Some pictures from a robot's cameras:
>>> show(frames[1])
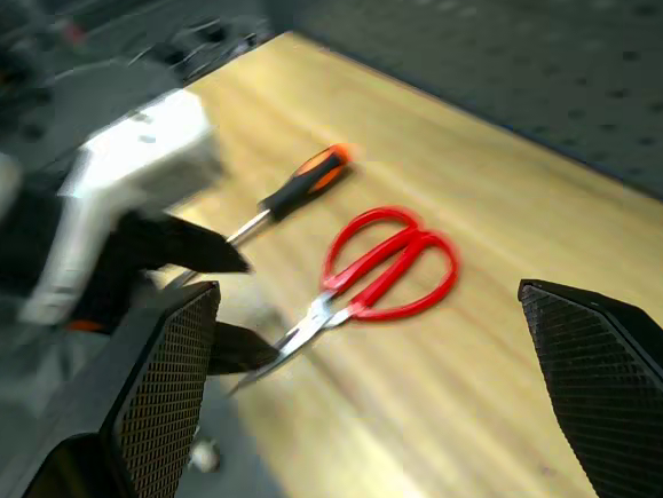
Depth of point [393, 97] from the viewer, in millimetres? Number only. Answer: 465
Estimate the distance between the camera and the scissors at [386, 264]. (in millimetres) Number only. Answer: 349
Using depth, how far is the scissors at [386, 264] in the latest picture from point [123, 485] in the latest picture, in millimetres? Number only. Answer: 297
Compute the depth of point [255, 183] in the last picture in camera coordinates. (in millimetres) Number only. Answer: 436
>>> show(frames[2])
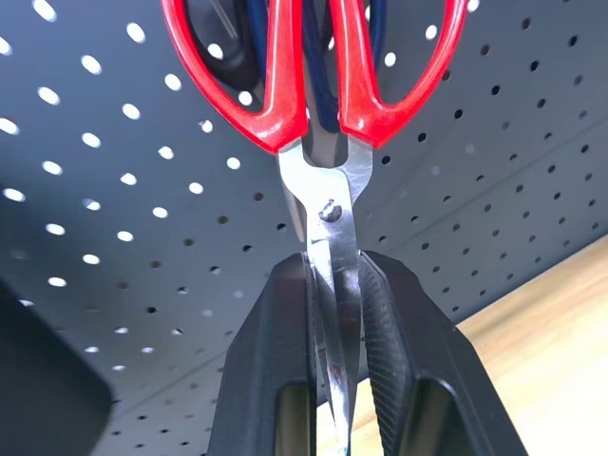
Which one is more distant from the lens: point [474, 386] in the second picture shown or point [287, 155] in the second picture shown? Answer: point [287, 155] in the second picture shown
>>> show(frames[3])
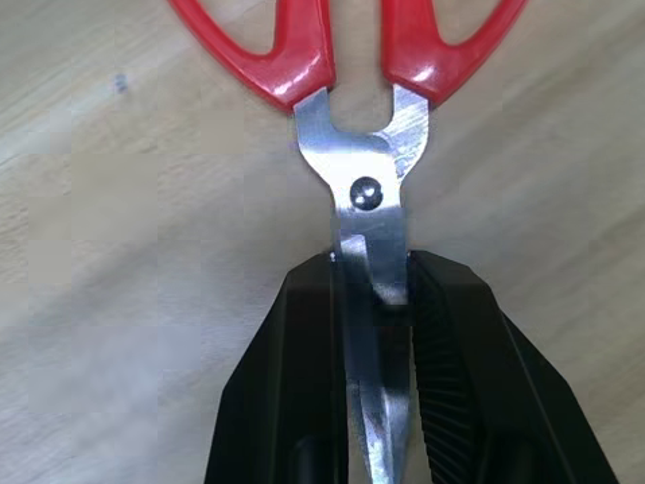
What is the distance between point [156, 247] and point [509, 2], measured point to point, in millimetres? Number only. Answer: 82
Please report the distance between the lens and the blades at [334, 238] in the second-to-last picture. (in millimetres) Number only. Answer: 95
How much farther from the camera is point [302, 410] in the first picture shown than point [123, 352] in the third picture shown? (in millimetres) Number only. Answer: 190
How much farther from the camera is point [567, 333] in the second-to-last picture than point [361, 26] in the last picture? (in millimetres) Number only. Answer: 163
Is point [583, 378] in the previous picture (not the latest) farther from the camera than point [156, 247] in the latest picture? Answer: yes
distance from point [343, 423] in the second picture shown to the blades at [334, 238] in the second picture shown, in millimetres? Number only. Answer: 52
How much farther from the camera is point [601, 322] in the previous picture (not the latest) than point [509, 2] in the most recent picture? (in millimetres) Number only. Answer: 162
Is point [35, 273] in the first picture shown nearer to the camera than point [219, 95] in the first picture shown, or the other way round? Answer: point [35, 273] in the first picture shown
